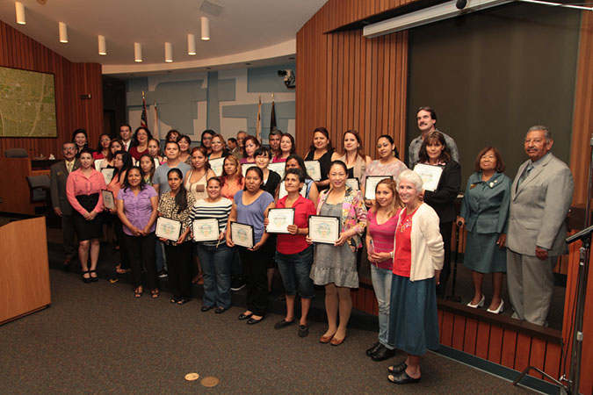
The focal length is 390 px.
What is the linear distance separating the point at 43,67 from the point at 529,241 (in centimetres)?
1051

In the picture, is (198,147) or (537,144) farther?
(198,147)

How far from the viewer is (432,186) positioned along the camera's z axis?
3.03 metres

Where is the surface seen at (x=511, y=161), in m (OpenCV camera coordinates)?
(2.50, -0.41, 4.57)

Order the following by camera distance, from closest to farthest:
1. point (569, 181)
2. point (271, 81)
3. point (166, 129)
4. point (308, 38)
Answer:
point (569, 181) < point (308, 38) < point (271, 81) < point (166, 129)

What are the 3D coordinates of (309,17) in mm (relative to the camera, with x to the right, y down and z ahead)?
(214, -2925, 6367)

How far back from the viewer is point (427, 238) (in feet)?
7.91

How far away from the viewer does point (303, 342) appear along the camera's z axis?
324 centimetres

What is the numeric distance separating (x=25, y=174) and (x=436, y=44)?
280 inches

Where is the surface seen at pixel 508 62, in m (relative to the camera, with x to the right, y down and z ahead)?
(2.44, -1.55, 4.52)

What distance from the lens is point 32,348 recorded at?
10.3 ft

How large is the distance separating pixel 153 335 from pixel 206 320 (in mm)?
486

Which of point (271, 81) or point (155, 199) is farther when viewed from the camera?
point (271, 81)

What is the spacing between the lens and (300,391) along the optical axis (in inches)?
101

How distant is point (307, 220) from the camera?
324cm

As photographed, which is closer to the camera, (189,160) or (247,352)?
(247,352)

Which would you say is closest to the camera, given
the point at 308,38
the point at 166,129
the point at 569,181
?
the point at 569,181

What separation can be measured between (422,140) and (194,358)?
2.76 m

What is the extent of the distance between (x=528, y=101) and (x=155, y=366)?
4.54 metres

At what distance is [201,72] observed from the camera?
9984mm

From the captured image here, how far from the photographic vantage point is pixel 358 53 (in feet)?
18.9

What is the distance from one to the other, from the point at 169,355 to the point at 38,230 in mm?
1877

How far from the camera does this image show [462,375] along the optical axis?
2803 mm
